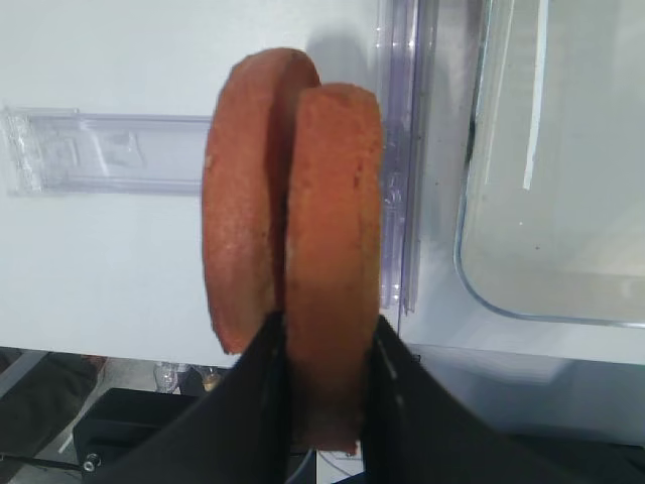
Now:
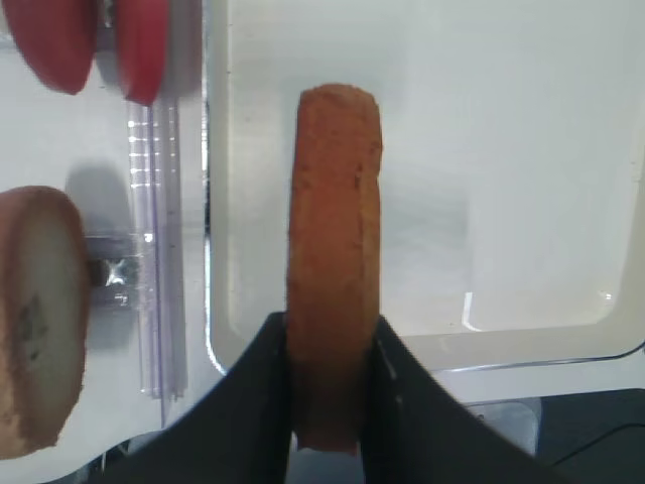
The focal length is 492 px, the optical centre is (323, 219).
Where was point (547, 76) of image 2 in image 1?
out of view
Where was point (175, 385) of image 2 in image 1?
[407, 299]
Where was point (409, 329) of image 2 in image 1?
out of view
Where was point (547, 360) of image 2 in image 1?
out of view
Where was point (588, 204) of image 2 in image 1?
out of view
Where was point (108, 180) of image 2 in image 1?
[350, 53]
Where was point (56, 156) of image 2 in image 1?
[295, 22]
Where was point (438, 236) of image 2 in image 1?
out of view
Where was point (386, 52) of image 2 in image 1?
out of view
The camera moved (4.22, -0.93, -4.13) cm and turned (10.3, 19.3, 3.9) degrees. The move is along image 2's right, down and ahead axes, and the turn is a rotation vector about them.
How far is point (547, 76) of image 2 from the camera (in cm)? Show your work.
Same point in image 1: out of view, so can't triangulate
Estimated depth ≈ 25.6 cm
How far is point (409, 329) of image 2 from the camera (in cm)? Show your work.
Same point in image 1: out of view, so can't triangulate
Estimated depth ≈ 27.6 cm
